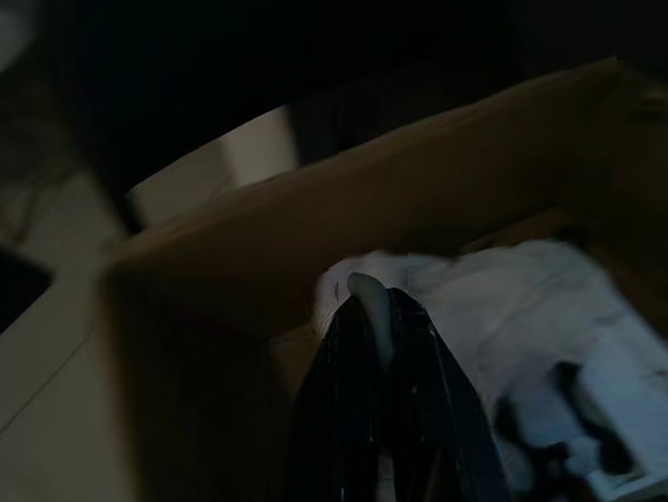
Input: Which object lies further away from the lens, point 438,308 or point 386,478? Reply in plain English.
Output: My answer is point 438,308.
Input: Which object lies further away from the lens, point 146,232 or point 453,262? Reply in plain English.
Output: My answer is point 453,262.
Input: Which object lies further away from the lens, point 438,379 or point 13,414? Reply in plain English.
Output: My answer is point 13,414.
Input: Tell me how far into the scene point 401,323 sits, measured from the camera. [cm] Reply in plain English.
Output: 8.4 centimetres from the camera.
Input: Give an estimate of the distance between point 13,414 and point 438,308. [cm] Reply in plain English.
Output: That's roughly 92.1 centimetres.
